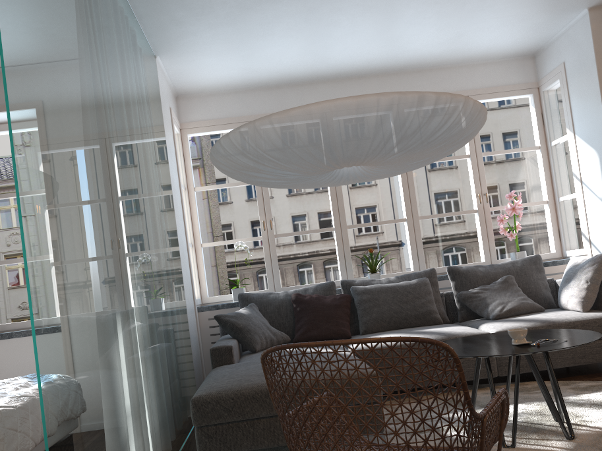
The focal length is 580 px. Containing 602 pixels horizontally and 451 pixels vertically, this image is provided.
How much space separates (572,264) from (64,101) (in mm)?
3840

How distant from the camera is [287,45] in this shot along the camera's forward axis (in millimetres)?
4742

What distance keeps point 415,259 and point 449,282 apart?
1.46ft

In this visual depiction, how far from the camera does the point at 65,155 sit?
6.78ft

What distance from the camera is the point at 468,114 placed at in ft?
8.99

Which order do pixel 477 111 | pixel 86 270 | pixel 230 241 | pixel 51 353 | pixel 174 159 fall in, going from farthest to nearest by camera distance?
1. pixel 230 241
2. pixel 174 159
3. pixel 477 111
4. pixel 86 270
5. pixel 51 353

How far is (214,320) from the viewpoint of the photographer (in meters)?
5.04

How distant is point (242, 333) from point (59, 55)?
2.57 meters

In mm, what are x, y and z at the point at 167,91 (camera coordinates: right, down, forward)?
(-1132, -1124, 5006)

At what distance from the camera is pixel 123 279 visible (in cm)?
263

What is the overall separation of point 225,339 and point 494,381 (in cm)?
201

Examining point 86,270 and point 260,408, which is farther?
point 260,408

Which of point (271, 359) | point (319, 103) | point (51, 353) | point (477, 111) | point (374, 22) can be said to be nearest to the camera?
point (51, 353)

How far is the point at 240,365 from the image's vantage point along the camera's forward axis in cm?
358

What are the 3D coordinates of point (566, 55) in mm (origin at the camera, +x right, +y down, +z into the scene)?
(2307, -1468, 5213)

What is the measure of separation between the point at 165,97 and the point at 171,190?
0.88 m

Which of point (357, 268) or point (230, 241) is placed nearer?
point (230, 241)

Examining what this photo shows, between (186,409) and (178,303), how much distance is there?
73cm

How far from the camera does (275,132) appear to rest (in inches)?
102

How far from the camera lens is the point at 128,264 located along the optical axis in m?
2.77

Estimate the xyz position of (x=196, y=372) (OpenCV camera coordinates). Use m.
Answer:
(-0.81, 1.14, 4.45)

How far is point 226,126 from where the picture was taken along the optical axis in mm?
5547

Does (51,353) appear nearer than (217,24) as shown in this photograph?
Yes
